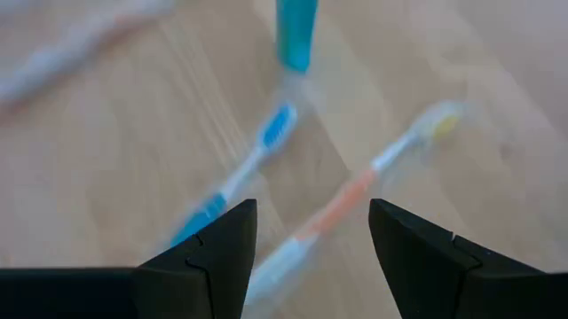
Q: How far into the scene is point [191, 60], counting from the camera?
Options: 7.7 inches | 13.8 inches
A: 7.7 inches
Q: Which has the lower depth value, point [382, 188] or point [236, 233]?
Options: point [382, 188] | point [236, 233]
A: point [236, 233]
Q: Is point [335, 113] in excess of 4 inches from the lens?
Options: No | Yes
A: Yes
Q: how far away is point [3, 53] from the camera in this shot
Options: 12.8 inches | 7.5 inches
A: 7.5 inches
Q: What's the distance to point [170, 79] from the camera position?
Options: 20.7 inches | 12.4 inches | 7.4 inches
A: 7.4 inches
